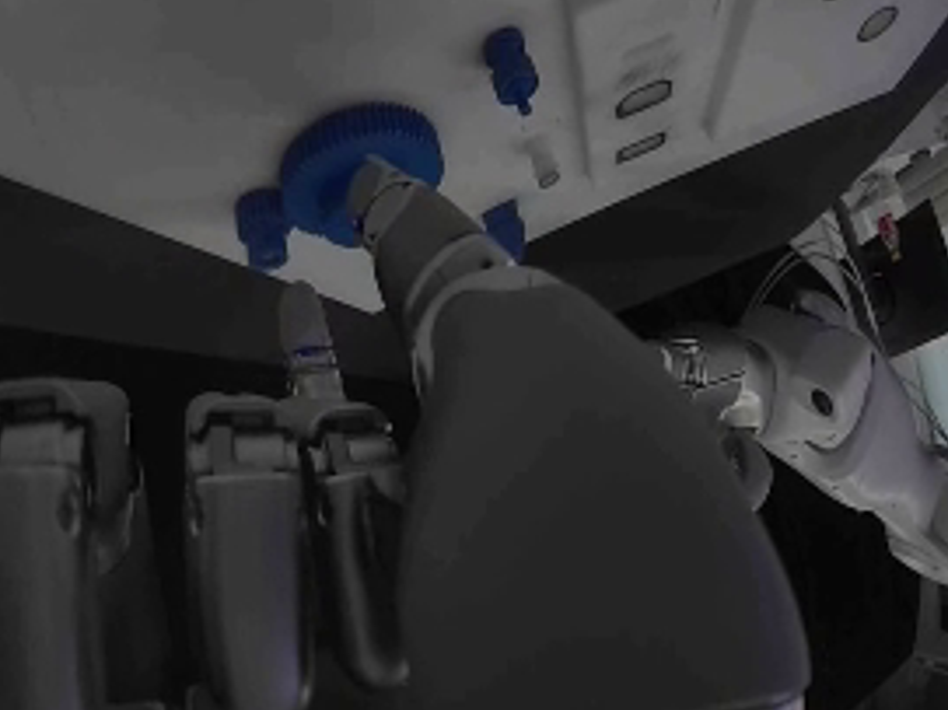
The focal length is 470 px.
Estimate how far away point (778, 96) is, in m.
0.18
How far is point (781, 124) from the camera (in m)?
0.21
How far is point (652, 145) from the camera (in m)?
0.20
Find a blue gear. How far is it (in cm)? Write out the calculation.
Pixel: (316, 173)
Edges: (292, 216), (421, 120)
Size in pixels = √((421 - 292)² + (216 - 120)²) = 161 px
Actual size ≈ 5.2 cm
Depth = focal length × actual size / size in pixels = 470 × 5.2 / 161 = 15.2 cm
